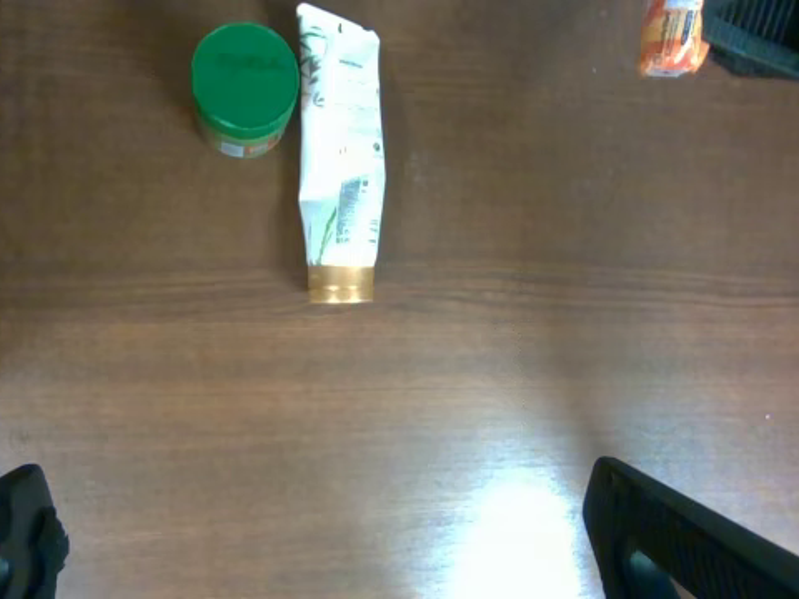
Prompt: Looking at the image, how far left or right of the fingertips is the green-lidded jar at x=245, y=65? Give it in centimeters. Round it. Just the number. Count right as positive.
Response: -5

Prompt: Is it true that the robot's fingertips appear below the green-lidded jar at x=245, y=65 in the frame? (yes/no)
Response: yes

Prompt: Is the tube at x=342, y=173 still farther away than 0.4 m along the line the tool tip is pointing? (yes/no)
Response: no

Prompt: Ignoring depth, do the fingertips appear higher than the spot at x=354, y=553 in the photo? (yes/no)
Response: yes

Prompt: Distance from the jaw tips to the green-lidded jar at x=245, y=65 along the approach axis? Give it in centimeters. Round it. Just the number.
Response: 29

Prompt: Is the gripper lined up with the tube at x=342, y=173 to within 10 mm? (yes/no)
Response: no

